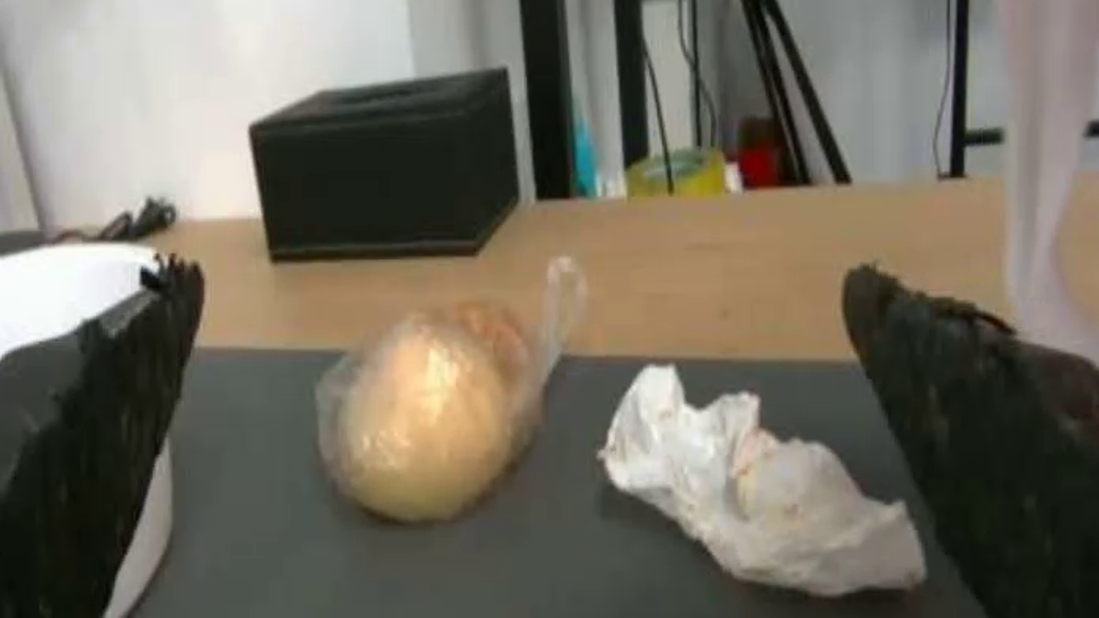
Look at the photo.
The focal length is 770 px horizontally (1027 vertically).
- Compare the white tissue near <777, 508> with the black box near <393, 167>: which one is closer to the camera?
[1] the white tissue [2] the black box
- [1]
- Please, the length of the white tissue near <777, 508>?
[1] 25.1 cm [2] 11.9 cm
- [2]
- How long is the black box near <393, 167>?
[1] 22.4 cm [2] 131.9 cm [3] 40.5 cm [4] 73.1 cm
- [1]
